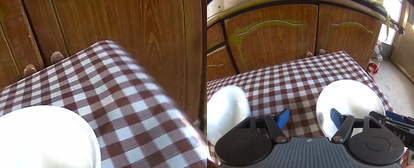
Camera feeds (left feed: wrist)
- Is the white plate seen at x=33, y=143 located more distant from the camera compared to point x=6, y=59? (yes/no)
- no
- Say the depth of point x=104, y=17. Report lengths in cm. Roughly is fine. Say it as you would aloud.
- forty-two centimetres
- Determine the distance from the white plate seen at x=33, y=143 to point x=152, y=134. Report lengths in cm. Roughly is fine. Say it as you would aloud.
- twelve centimetres
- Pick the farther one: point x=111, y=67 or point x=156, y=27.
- point x=156, y=27
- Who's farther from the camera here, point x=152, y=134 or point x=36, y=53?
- point x=36, y=53
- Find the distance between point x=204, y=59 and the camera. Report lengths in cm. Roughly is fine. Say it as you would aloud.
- fifty-three centimetres
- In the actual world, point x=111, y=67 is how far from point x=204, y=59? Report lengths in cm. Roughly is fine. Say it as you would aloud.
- thirty-one centimetres
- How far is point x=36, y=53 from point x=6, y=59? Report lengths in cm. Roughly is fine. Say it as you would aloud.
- six centimetres
